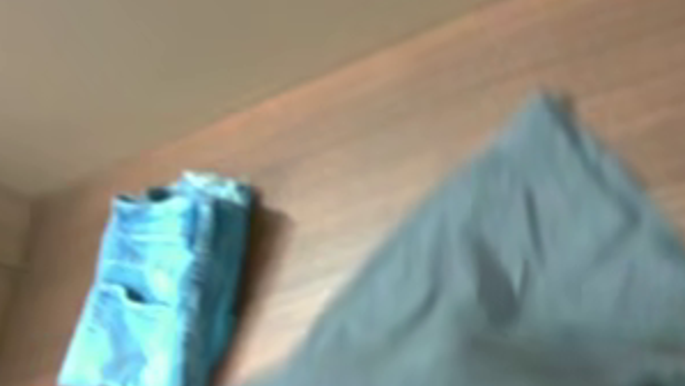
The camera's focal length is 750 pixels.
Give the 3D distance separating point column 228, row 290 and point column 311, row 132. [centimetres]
18.2 centimetres or so.
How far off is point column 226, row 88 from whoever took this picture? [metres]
Depth: 0.855 metres.
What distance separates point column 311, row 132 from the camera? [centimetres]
Close to 79.5 centimetres.
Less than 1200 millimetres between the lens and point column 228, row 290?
yes
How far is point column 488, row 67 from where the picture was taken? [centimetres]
I'd estimate 66.2 centimetres.
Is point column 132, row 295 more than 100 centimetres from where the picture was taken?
no
